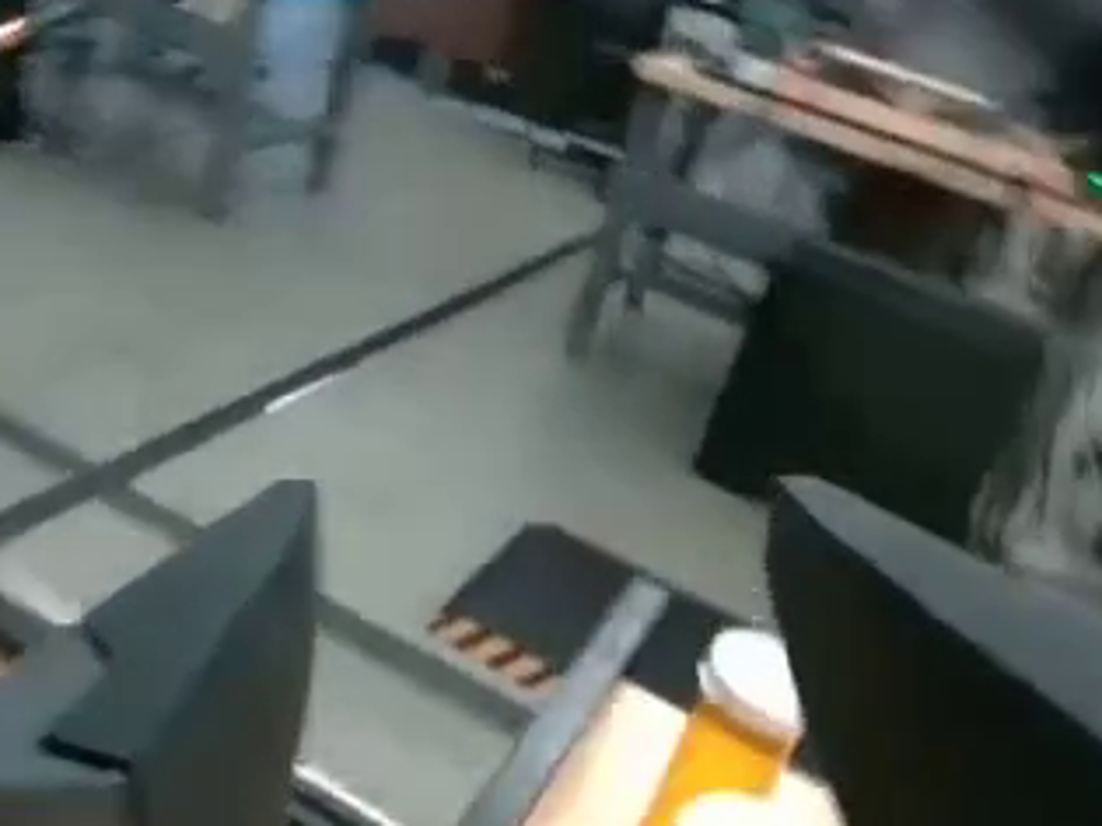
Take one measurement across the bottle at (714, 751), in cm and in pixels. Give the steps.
Physical span ≈ 2.3 cm
Endpoints: (680, 739), (778, 776)
Span in the image = √((778 − 680)² + (776 − 739)²) = 105 px
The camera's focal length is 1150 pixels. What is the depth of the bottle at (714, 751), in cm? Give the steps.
Depth = focal length × physical span ÷ span in the image = 1150 × 2.3 ÷ 105 = 25.2 cm
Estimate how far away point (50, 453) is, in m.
2.052
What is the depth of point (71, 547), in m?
1.836
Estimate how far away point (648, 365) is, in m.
3.110
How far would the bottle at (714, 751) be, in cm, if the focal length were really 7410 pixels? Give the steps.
Depth = focal length × physical span ÷ span in the image = 7410 × 2.3 ÷ 105 = 162.3 cm
